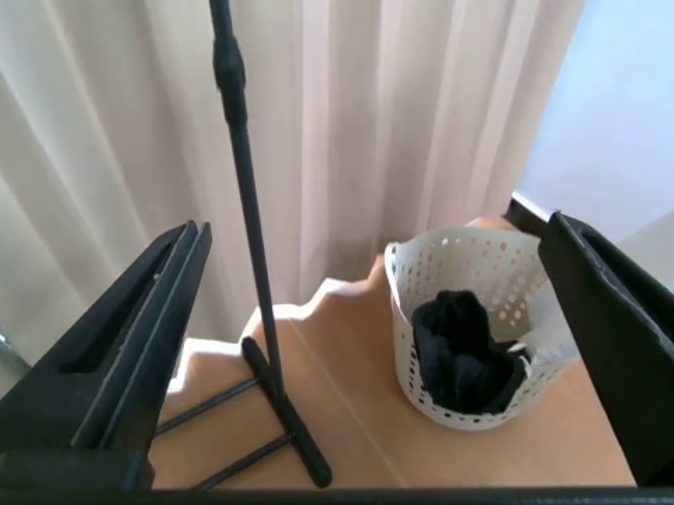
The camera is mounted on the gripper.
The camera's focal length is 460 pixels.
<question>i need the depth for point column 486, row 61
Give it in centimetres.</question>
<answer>104.4</answer>
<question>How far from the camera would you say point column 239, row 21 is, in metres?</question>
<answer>0.706</answer>
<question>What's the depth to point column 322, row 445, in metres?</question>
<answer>1.016</answer>
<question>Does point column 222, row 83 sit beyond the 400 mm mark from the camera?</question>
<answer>Yes.</answer>
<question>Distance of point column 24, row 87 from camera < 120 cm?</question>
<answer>Yes.</answer>
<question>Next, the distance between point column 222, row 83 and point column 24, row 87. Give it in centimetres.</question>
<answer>28.4</answer>
